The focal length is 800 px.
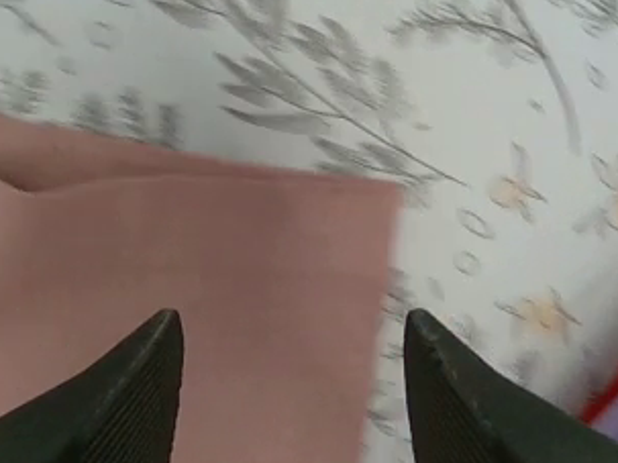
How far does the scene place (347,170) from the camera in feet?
0.72

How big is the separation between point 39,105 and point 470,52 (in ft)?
0.38

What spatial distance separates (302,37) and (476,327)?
9.6 cm

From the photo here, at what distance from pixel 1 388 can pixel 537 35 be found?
0.17 meters

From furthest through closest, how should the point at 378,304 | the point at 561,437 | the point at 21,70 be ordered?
the point at 378,304
the point at 21,70
the point at 561,437

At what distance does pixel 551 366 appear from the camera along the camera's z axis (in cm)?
23.9

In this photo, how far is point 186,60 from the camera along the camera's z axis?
20.6 cm

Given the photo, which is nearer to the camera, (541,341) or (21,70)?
(21,70)

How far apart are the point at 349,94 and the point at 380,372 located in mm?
79

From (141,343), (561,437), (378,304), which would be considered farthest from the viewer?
(378,304)

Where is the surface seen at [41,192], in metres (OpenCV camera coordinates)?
(-0.069, -0.010, 0.205)

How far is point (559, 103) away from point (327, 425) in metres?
0.11

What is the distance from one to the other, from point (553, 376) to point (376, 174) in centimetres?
8.2

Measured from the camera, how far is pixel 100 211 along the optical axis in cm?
20.8

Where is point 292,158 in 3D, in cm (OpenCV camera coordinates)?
(-0.4, -2.0, 21.5)

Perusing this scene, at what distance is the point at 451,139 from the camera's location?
0.22 metres

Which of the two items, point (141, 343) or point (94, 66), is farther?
point (94, 66)

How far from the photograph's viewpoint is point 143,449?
0.368 ft

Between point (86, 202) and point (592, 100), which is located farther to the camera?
point (592, 100)

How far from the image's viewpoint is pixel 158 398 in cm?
12.3

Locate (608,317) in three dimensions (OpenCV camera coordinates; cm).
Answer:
(8.9, 2.5, 24.0)

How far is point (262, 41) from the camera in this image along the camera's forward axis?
8.22 inches

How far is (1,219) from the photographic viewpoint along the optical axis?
0.20m
